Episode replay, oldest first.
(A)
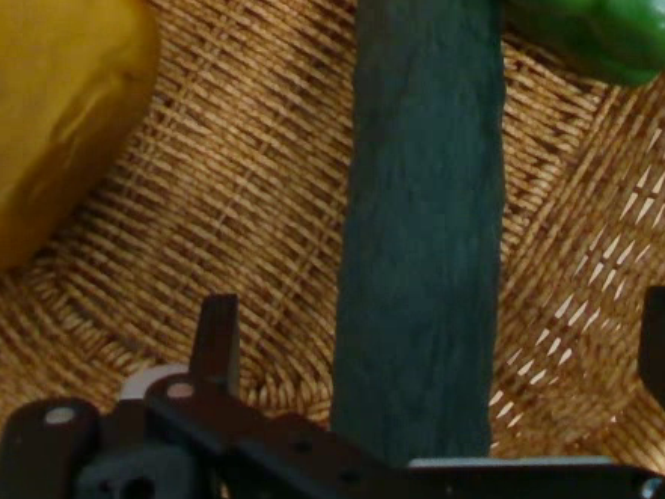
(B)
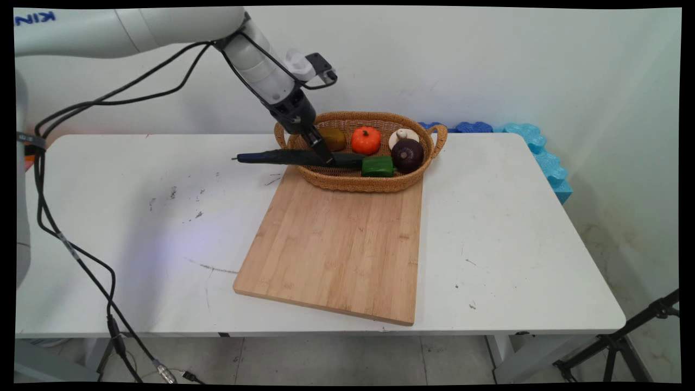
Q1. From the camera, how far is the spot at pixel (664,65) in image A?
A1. approx. 245 millimeters

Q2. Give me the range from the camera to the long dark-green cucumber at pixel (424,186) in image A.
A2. approx. 216 millimeters

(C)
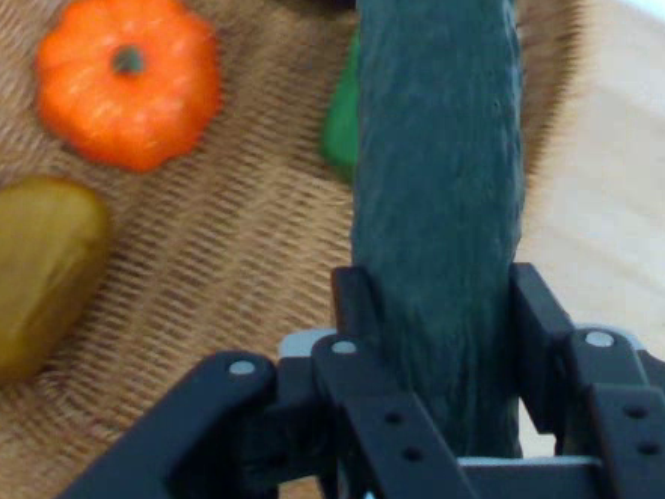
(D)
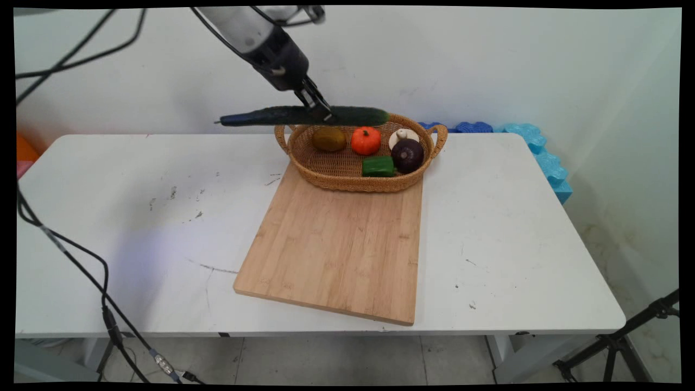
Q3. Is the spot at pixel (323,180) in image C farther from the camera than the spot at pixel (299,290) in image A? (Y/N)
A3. Y

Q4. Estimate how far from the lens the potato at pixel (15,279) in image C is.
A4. approx. 375 millimeters

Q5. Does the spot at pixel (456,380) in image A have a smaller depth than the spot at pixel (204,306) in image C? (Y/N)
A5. Y

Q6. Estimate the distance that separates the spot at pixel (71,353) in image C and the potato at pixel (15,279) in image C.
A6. approx. 56 millimeters

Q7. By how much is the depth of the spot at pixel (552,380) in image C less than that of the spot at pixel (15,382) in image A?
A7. 116 millimeters

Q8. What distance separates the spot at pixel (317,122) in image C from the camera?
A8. approx. 438 millimeters

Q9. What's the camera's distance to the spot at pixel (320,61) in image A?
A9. approx. 285 millimeters

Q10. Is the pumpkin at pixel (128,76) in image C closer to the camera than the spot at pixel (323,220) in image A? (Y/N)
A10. N

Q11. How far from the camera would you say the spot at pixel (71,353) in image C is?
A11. approx. 417 millimeters

